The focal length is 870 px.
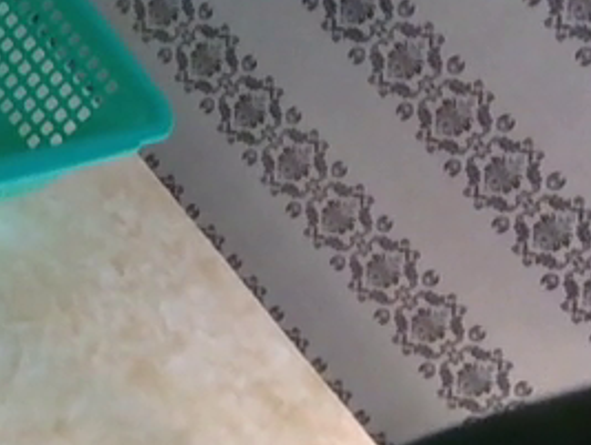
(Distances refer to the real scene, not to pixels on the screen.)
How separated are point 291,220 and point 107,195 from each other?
6.91 inches

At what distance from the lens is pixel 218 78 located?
29.93 inches

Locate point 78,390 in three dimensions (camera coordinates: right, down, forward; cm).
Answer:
(-12.7, 9.9, 51.9)

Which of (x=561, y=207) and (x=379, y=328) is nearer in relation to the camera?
(x=561, y=207)

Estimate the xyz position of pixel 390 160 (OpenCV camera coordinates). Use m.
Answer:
(0.079, -0.052, 0.720)

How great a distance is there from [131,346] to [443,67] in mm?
321

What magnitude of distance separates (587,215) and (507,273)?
79 millimetres

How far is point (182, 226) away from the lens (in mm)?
705

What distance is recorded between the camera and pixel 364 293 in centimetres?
75.7

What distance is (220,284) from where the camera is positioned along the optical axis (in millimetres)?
691

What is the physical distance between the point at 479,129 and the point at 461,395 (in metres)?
0.23

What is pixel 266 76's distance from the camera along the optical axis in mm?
742

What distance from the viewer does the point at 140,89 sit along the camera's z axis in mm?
577

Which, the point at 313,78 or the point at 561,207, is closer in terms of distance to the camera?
the point at 561,207

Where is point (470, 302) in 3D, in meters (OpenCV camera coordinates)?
(0.145, 0.065, 0.723)

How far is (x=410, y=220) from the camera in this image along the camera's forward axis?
0.72 metres

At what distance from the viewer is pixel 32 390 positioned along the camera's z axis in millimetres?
495

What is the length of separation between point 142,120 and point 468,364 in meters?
0.35

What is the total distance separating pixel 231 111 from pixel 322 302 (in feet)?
0.61

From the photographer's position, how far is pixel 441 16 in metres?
0.67
